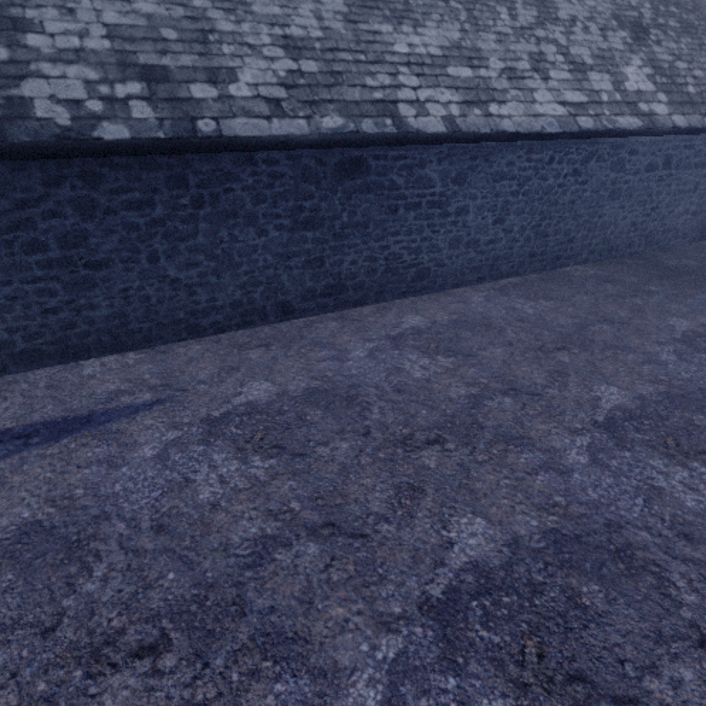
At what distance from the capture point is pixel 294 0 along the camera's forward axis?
304 inches

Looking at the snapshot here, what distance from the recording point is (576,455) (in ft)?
16.3

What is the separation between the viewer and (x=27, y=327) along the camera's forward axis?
6215 millimetres

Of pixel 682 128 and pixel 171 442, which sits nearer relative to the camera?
pixel 171 442

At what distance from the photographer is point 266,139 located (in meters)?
6.52

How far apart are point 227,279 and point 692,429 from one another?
21.7 feet

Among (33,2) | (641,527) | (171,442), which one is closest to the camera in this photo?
(641,527)

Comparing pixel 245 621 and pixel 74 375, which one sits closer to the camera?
pixel 245 621

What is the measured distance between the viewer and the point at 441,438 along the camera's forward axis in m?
5.20

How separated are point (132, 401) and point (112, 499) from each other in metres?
1.77

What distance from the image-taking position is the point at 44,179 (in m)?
5.67

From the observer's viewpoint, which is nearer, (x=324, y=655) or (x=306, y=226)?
(x=324, y=655)

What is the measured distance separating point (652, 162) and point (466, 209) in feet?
17.5

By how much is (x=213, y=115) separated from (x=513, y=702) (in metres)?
7.14

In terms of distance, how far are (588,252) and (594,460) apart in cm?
781

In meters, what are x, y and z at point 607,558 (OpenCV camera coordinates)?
(2.15, 1.75, 3.79)

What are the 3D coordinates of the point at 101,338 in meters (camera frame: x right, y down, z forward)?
(-3.75, -0.20, 6.73)

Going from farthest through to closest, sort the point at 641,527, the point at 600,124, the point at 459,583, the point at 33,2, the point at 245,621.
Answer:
the point at 600,124 > the point at 33,2 > the point at 641,527 > the point at 459,583 > the point at 245,621

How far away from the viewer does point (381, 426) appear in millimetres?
5377

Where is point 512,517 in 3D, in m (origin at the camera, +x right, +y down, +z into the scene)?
(1.48, 1.54, 4.17)

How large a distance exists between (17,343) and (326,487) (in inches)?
194

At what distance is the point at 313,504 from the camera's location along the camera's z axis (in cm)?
427

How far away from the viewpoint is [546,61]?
9.60 metres
